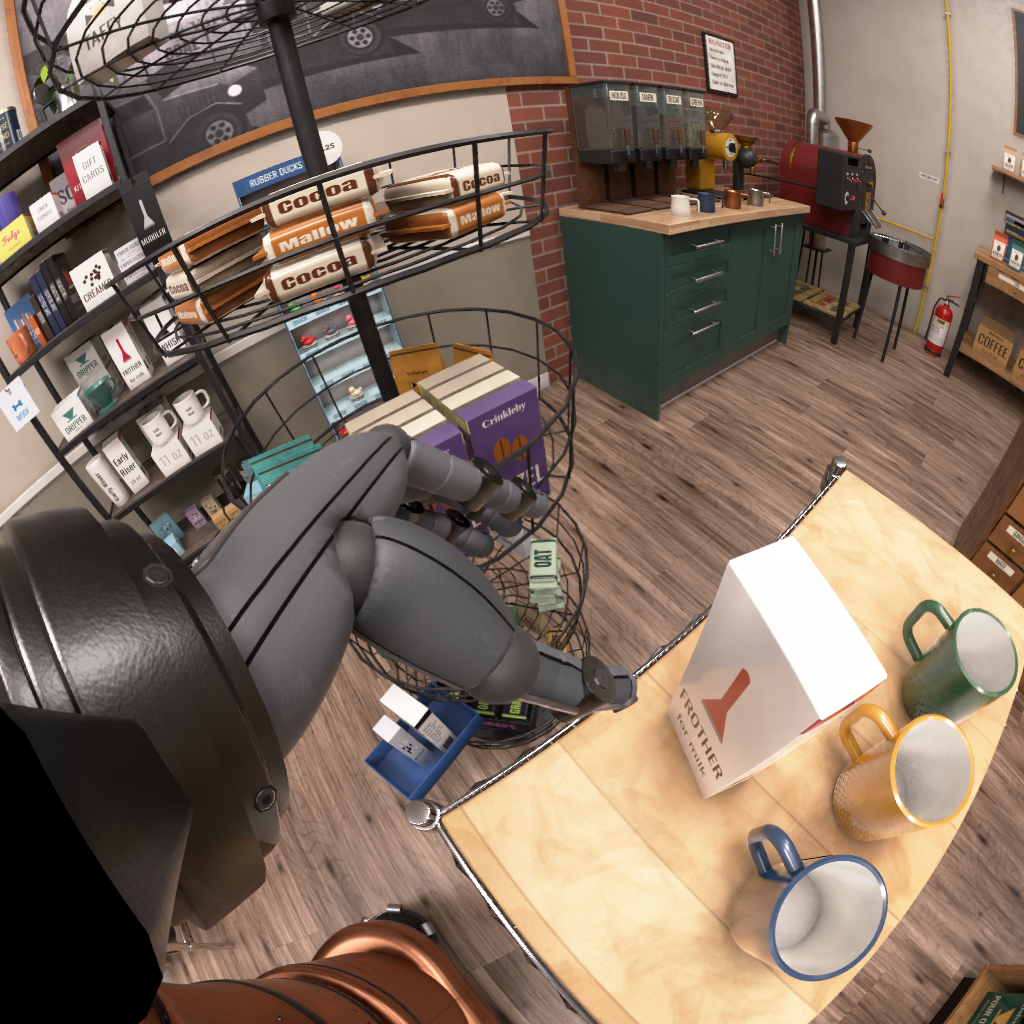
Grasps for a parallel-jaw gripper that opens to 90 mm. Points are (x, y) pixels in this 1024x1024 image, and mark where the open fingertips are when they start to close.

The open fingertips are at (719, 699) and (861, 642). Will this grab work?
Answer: Yes

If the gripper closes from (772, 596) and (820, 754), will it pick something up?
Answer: No

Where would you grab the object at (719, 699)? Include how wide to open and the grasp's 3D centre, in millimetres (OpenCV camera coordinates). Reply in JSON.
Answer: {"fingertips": [[714, 589], [805, 746]], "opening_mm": 90, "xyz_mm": [113, 69, 181]}

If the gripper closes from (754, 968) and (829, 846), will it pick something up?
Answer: Yes

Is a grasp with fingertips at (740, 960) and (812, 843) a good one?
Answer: Yes

